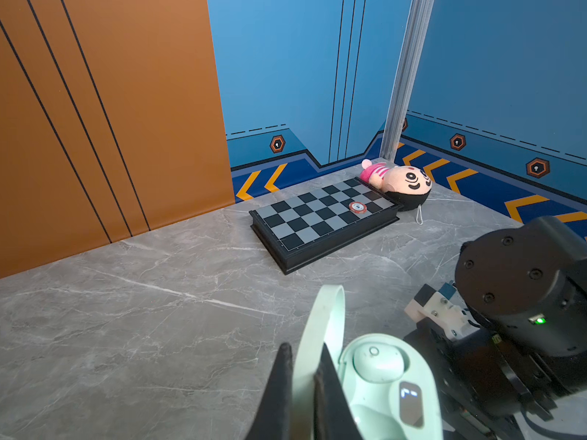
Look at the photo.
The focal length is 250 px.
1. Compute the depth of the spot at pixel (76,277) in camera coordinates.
approx. 44.3 cm
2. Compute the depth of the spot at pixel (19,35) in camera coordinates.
approx. 34.5 cm
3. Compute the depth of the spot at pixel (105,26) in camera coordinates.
approx. 38.4 cm
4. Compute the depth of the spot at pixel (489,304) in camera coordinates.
approx. 14.7 cm
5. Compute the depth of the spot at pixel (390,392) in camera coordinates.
approx. 10.0 cm
